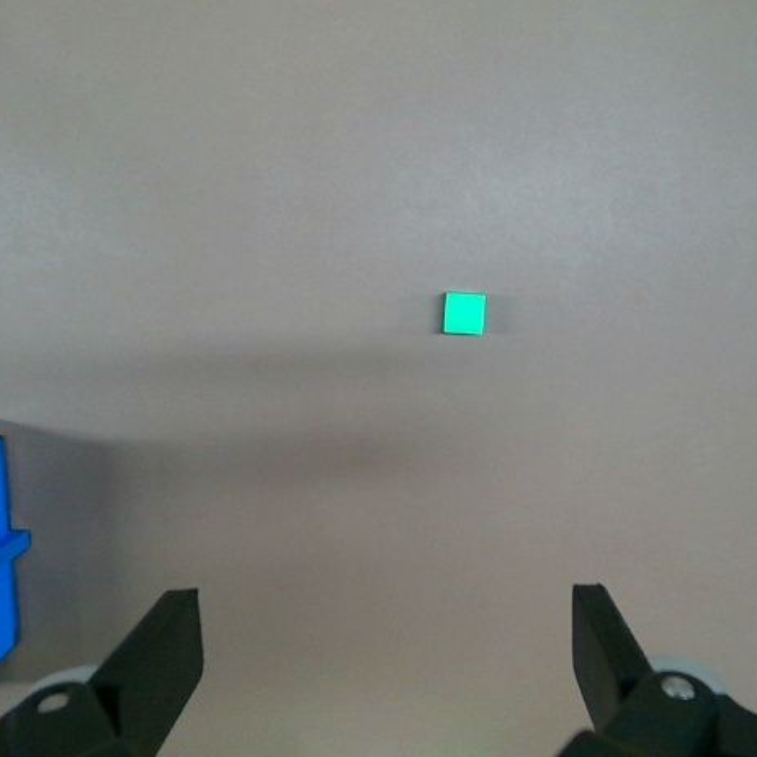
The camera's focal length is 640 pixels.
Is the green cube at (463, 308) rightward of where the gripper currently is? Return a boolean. True
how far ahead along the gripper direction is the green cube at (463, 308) 41.4 centimeters.
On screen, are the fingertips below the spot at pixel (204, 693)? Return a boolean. False.
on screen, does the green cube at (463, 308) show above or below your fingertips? Above.
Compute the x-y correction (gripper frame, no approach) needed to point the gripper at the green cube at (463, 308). Right 4.5 centimeters, up 6.5 centimeters.
